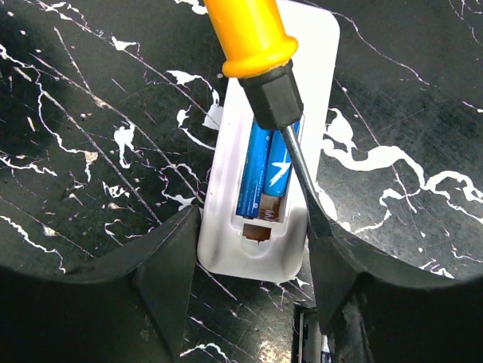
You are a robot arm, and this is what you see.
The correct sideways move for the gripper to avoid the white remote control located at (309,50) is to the left.
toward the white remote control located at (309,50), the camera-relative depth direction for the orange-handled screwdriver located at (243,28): farther
